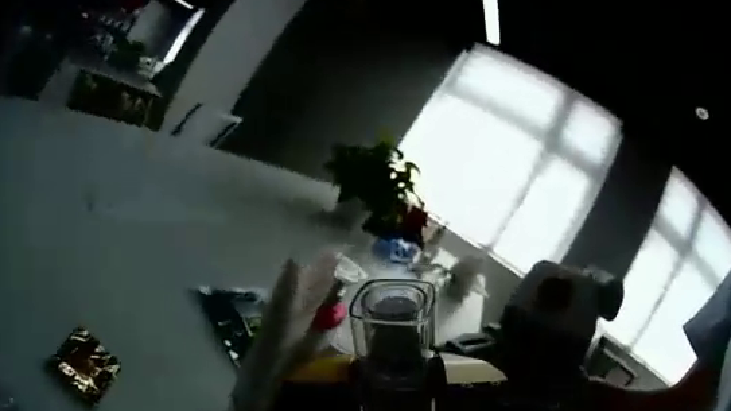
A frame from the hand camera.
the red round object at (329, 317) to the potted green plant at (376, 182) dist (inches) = 32.9
